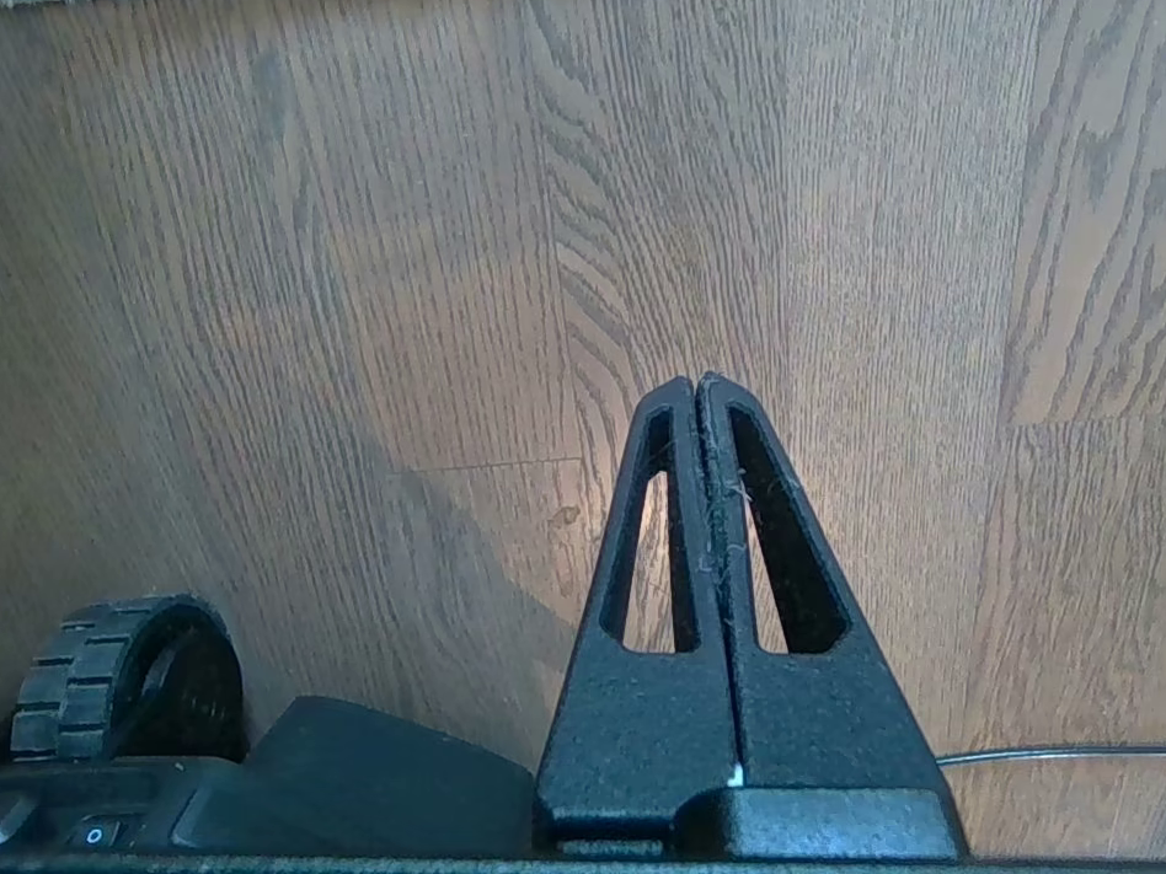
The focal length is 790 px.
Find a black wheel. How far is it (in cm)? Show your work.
Pixel: (129, 691)
Edges: (24, 679), (239, 677)
Size in the image = √((239 − 24)² + (679 − 677)²) = 215 px
Physical size ≈ 12.2 cm
Distance = focal length × physical size / size in the image = 790 × 12.2 / 215 = 44.8 cm
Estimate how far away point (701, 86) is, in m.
0.40
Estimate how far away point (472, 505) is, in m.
0.50
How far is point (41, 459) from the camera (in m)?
0.49
